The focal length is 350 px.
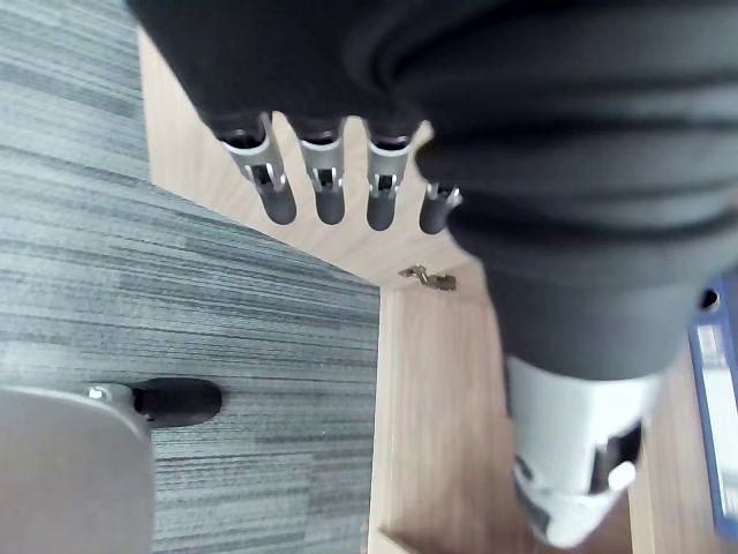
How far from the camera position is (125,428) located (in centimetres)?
25.3

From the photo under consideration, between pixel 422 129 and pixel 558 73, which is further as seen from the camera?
pixel 422 129

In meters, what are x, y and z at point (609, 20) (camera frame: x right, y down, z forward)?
(0.021, -0.025, 0.032)

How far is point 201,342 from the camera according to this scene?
0.54 meters

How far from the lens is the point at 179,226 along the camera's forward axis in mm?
554

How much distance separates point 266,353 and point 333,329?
128mm

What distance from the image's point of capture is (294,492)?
562 mm

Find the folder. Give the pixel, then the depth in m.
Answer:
[717,427], 0.343 m

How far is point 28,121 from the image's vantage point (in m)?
0.48

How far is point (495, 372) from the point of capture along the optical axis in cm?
74.1

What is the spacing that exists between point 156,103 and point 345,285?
422mm

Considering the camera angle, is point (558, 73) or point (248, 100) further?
point (248, 100)

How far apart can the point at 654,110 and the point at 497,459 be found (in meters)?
0.79

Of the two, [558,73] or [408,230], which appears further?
[408,230]

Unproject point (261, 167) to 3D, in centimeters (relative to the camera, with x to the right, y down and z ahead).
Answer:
(-4.5, -4.5, 13.3)

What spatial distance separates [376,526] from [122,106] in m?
0.81

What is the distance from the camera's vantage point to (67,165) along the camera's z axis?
0.50m

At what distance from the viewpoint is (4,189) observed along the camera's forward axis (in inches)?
17.94
